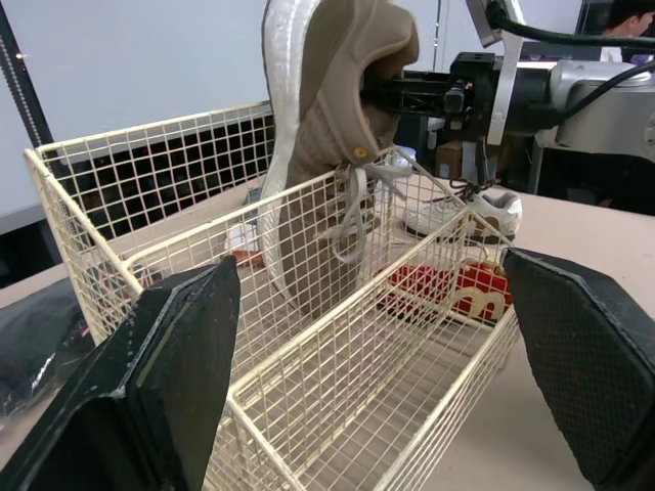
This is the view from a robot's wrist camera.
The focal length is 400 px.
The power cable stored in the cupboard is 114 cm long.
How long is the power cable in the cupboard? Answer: The power cable in the cupboard is 114 cm long.
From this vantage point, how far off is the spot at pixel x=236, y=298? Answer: 0.100 m
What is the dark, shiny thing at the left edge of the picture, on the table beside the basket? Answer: It looks like a black plastic bag or wrapping.
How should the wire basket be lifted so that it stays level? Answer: Hold it by opposite sides of the rim.
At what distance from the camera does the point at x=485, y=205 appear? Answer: 0.541 m
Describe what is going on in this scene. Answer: A robot arm is holding a tan shoe with a pale sole over a cream wire basket on a table. Another shoe and some red items can be seen through the wire mesh. Two dark gripper fingers frame the view in the foreground.
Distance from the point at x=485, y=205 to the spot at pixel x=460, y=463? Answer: 0.358 m
